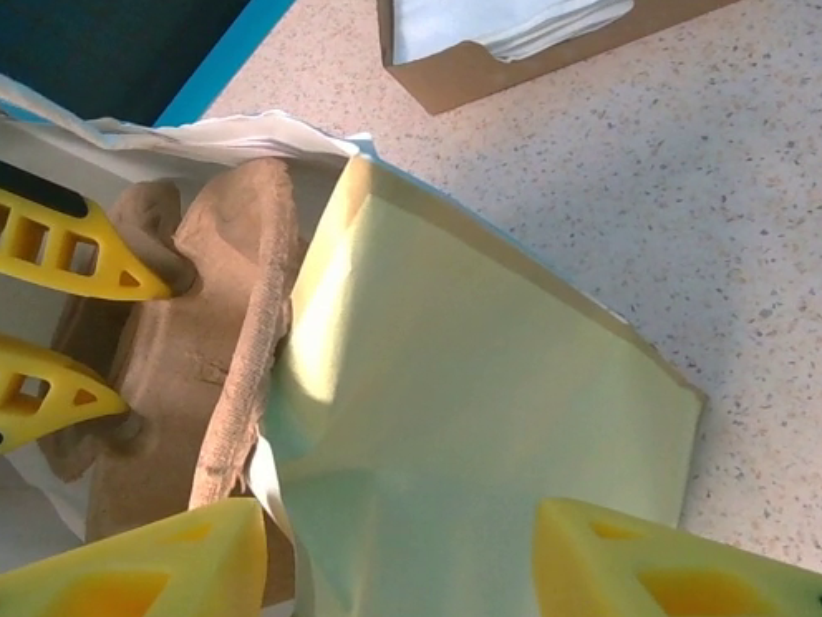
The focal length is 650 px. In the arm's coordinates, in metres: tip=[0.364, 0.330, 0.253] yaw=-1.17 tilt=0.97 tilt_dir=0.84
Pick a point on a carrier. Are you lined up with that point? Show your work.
Carrier: at (212, 315)
Going straight down, the gripper lands at: (689, 543)
Gap right in the image: about -0.078 m
Gap up in the image: about 0.057 m
Image right, in the arm's axes = (cos(yaw), sin(yaw)) = (cos(-1.17), sin(-1.17)) = (0.390, -0.921)
Image up, in the arm's axes = (-sin(yaw), cos(yaw)) = (0.921, 0.390)
Move = gap right * image right + gap up * image up = -0.078 * (0.390, -0.921) + 0.057 * (0.921, 0.390) = (0.022, 0.094) m
Target = tip + move = (0.364, 0.330) + (0.022, 0.094) = (0.386, 0.424) m
Length of the move = sqrt(0.022^2 + 0.094^2) = 0.097 m
Lined up (within 0.02 m)? 0.097 >= 0.02, so no
